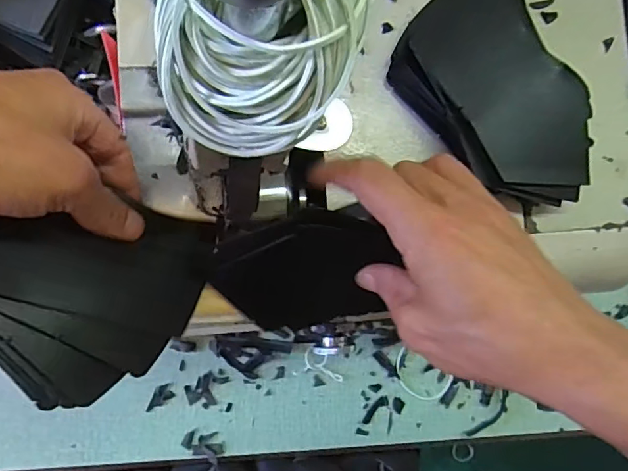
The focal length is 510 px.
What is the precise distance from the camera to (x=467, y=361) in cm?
22.0

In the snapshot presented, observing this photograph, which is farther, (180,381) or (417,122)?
(180,381)

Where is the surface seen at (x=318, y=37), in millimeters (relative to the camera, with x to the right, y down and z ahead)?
(1, -50, 131)

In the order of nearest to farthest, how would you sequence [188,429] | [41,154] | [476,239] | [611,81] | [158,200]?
[41,154], [476,239], [158,200], [611,81], [188,429]

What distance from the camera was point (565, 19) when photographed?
0.368m

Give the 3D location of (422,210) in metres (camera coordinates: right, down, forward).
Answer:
(0.048, -0.011, 0.228)

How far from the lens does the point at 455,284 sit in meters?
0.219

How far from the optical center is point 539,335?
0.687 ft

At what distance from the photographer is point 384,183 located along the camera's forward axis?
0.240 meters

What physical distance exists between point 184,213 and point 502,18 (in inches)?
9.11

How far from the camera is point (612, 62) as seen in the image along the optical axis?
1.220ft

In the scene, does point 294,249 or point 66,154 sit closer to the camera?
point 66,154

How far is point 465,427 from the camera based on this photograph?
0.481 meters

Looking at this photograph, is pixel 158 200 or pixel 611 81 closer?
pixel 158 200

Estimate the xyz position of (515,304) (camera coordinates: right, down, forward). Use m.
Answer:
(0.083, 0.029, 0.213)

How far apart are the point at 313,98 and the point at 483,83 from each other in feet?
0.677

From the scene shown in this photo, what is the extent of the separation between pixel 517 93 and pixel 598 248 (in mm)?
123

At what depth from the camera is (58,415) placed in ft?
1.369

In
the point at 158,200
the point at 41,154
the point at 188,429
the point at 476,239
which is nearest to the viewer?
the point at 41,154

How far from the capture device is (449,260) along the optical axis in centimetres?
22.0

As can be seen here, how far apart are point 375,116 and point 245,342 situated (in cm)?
22.5

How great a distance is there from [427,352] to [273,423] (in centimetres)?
25.9

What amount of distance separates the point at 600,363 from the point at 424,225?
0.285 ft
